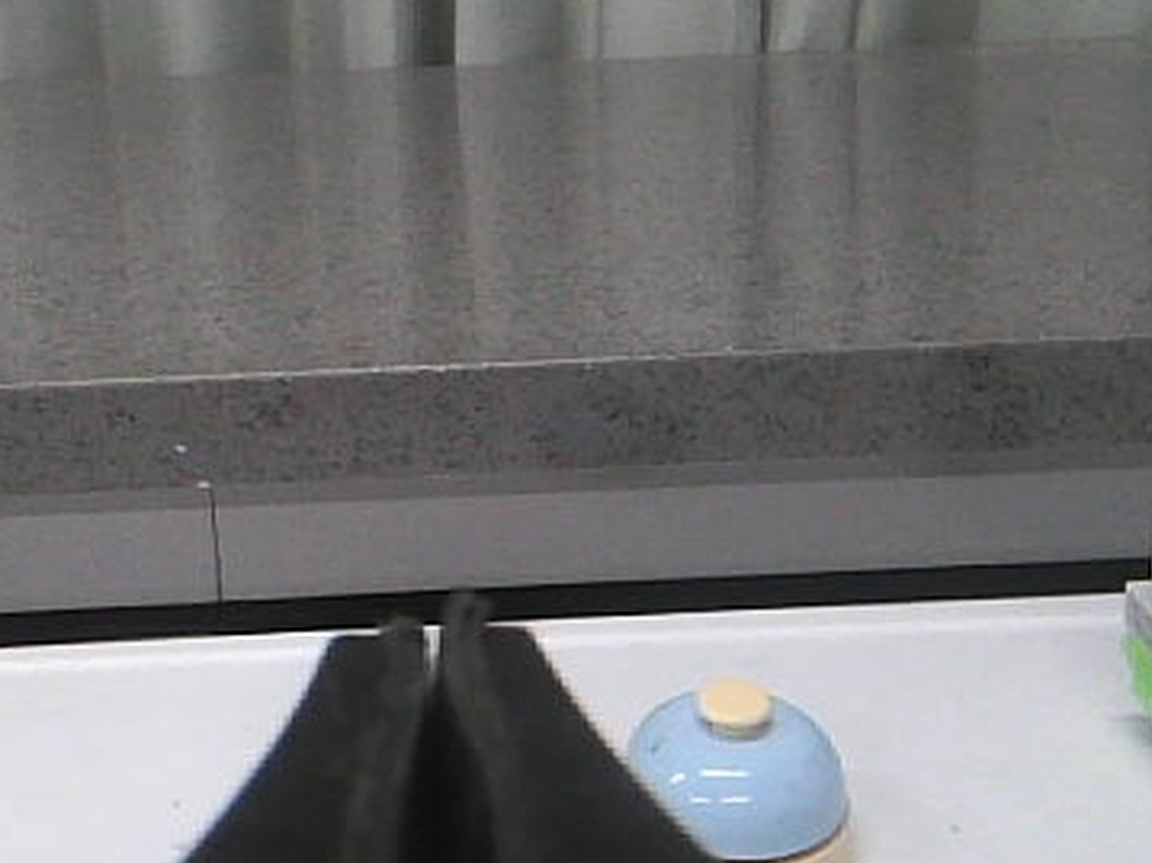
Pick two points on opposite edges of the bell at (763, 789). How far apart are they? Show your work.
True size ≈ 5.6 cm
Edge pixels: (671, 696), (827, 853)
Apparent size = sqrt((827 - 671)^2 + (853 - 696)^2) = 221 px
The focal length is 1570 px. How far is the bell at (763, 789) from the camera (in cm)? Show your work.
Depth = focal length * true size / apparent size = 1570 * 5.6 / 221 = 39.8 cm
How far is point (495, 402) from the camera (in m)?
0.518
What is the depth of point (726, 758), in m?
0.411
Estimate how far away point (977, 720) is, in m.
0.481
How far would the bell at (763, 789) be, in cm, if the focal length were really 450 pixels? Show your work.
Depth = focal length * true size / apparent size = 450 * 5.6 / 221 = 11.4 cm
